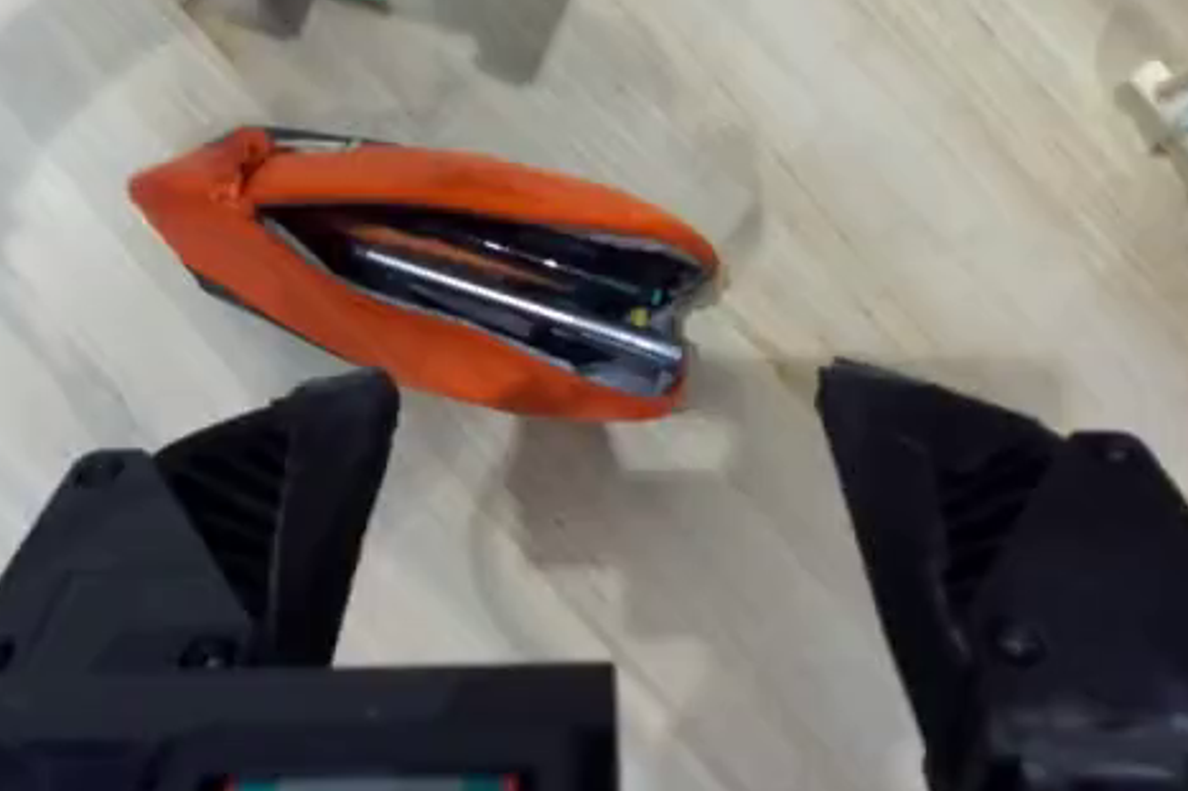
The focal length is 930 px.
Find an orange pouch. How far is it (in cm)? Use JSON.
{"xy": [395, 247], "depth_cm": 37.2}
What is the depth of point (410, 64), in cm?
42.1
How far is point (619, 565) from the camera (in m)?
0.408
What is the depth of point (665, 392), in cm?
34.9
